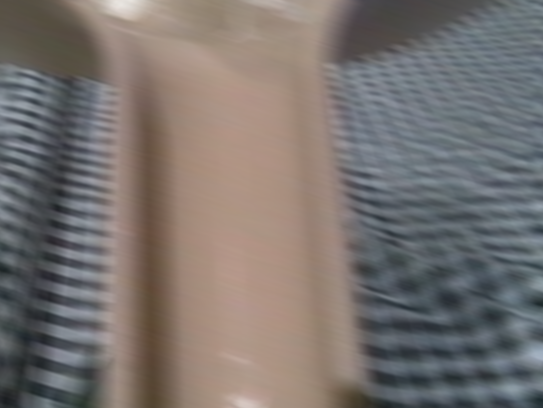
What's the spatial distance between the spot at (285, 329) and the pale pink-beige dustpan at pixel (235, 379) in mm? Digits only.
8
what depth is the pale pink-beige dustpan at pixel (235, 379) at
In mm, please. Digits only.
83
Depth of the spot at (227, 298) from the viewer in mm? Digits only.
88
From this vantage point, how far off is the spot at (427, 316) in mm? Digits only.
515
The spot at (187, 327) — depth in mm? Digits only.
86
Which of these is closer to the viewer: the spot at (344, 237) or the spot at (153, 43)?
spot at (344, 237)
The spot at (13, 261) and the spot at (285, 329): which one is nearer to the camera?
spot at (285, 329)
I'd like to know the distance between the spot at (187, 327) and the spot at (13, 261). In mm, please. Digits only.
390
